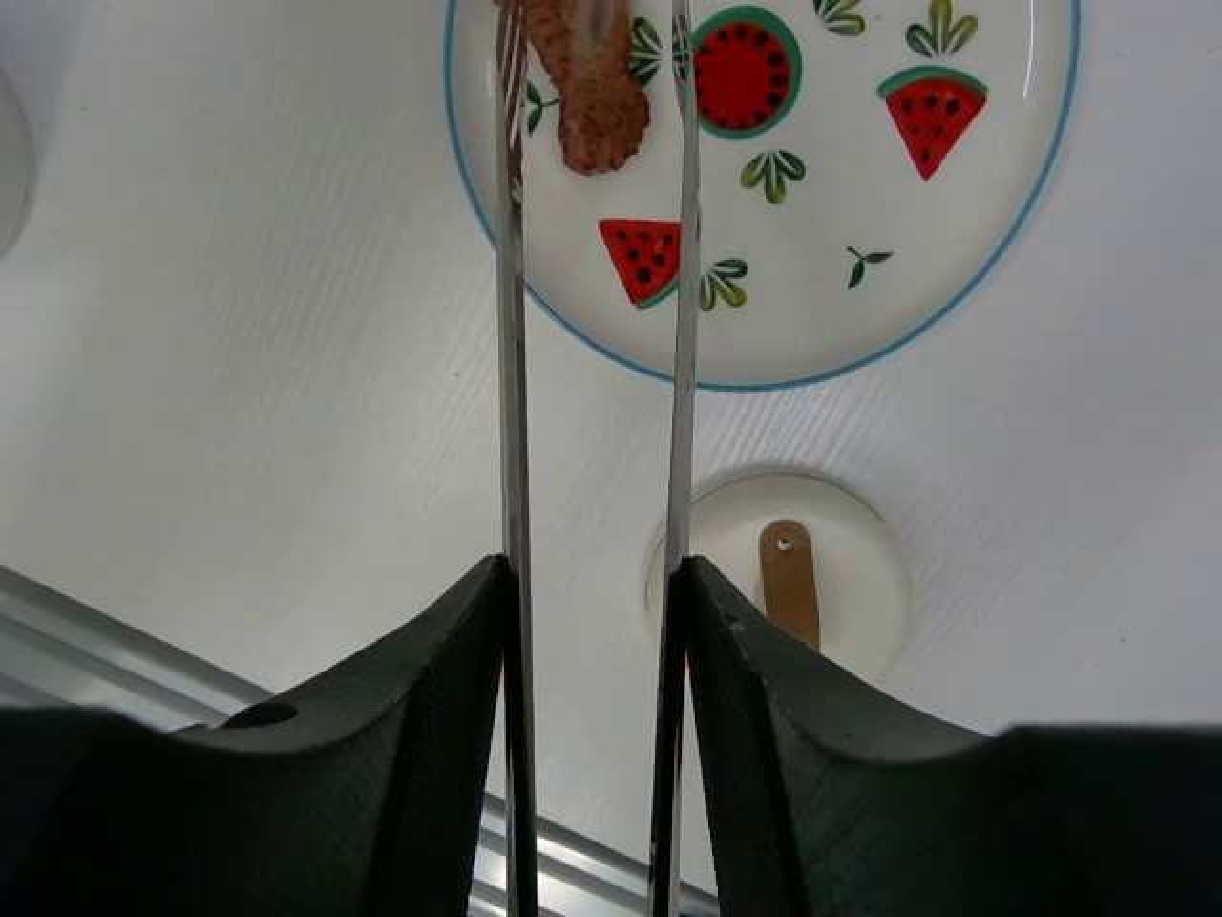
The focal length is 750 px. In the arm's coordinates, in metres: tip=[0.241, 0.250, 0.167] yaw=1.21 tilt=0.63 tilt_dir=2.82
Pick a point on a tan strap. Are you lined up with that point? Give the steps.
Tan strap: pixel (787, 554)
Spot straight below the gripper: (606, 424)
Offset right in the picture: about 0.069 m
Offset up in the picture: about -0.044 m
Picture right, in the arm's axes = (cos(yaw), sin(yaw)) = (cos(1.21), sin(1.21)) = (0.353, 0.936)
Picture up, in the arm's axes = (-sin(yaw), cos(yaw)) = (-0.936, 0.353)
Move = offset right * picture right + offset up * picture up = 0.069 * (0.353, 0.936) + (-0.044) * (-0.936, 0.353) = (0.066, 0.049) m
Target = tip + move = (0.241, 0.250) + (0.066, 0.049) = (0.307, 0.299) m
Distance to move = sqrt(0.066^2 + 0.049^2) = 0.082 m
Lined up (within 0.02 m)? 0.082 >= 0.02, so no
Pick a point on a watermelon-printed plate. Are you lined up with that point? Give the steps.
Watermelon-printed plate: pixel (881, 138)
Spot straight below the gripper: (606, 424)
Offset right in the picture: about 0.095 m
Offset up in the picture: about 0.104 m
Picture right, in the arm's axes = (cos(yaw), sin(yaw)) = (cos(1.21), sin(1.21)) = (0.353, 0.936)
Picture up, in the arm's axes = (-sin(yaw), cos(yaw)) = (-0.936, 0.353)
Move = offset right * picture right + offset up * picture up = 0.095 * (0.353, 0.936) + 0.104 * (-0.936, 0.353) = (-0.064, 0.126) m
Target = tip + move = (0.241, 0.250) + (-0.064, 0.126) = (0.177, 0.376) m
Distance to move = sqrt((-0.064)^2 + 0.126^2) = 0.141 m
Lined up (within 0.02 m)? 0.141 >= 0.02, so no
